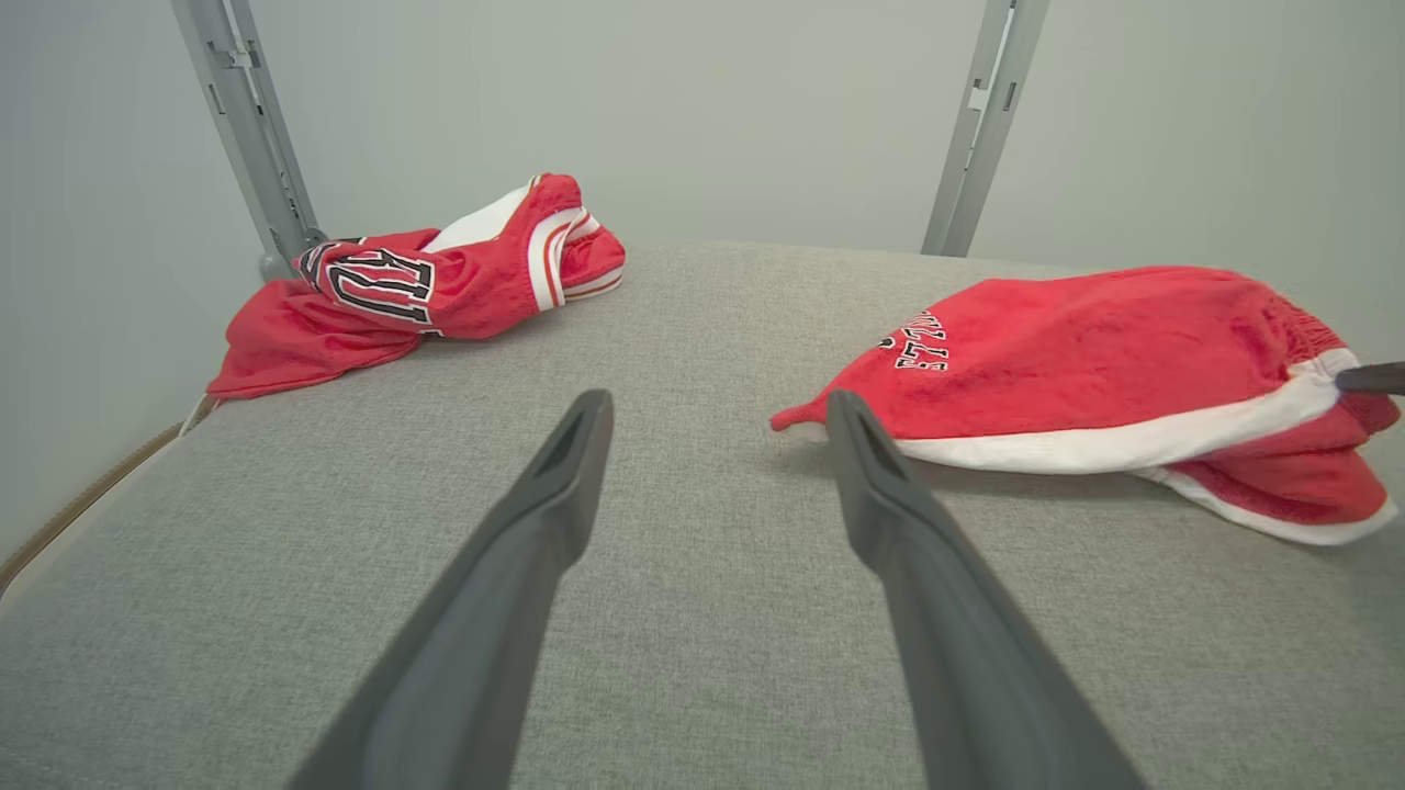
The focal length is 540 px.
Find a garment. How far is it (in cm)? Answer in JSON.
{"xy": [465, 278], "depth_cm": 32.5}
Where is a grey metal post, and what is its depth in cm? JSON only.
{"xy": [250, 157], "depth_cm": 70.6}
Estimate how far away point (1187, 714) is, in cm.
18.9
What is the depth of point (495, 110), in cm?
74.5
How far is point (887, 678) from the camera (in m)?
0.197
